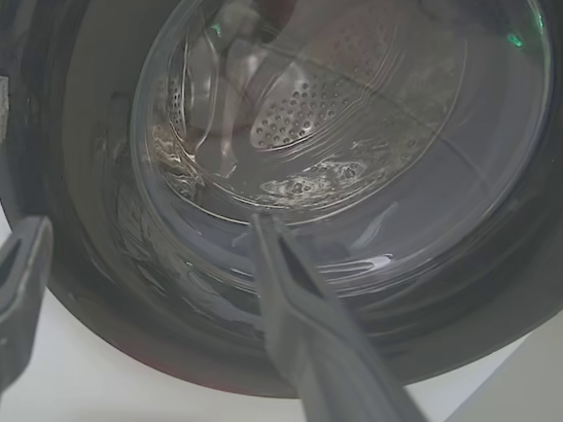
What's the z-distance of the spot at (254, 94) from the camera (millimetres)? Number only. 434
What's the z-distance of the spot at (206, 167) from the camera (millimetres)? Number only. 454
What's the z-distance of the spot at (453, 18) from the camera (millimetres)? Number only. 408
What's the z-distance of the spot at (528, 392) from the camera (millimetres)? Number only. 1144
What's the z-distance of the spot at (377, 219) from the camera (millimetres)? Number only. 511
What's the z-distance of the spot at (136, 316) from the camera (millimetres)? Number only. 433
